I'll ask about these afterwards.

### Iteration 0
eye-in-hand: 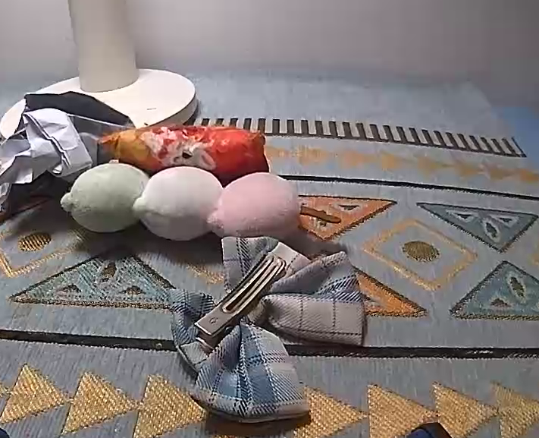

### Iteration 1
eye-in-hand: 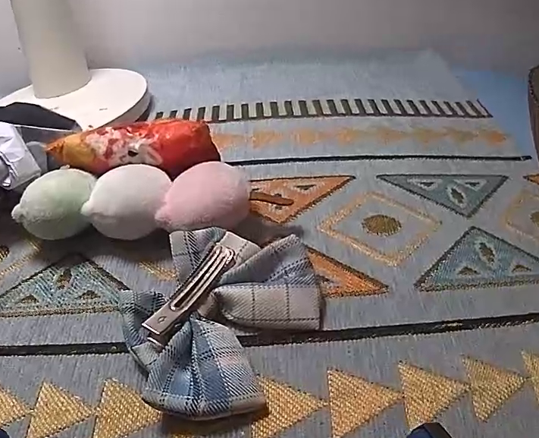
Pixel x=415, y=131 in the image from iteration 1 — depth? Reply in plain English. The depth of pixel x=415, y=131 in the image from iteration 1 is 302 mm.
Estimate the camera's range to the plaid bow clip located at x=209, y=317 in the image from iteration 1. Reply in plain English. The plaid bow clip located at x=209, y=317 in the image from iteration 1 appears at a camera distance of 167 mm.
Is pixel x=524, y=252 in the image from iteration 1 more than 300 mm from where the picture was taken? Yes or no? No.
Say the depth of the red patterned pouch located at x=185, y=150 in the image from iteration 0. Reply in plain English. From where the picture was taken, the red patterned pouch located at x=185, y=150 in the image from iteration 0 is about 230 mm away.
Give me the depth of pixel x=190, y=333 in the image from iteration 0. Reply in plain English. Along the camera's viewing axis, pixel x=190, y=333 in the image from iteration 0 is 166 mm out.
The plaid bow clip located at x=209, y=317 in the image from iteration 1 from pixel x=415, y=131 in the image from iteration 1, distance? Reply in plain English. Between the plaid bow clip located at x=209, y=317 in the image from iteration 1 and pixel x=415, y=131 in the image from iteration 1, the distance is 205 mm.
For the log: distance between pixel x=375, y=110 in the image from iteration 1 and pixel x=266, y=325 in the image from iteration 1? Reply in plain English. The segment joining pixel x=375, y=110 in the image from iteration 1 and pixel x=266, y=325 in the image from iteration 1 has a length of 213 mm.
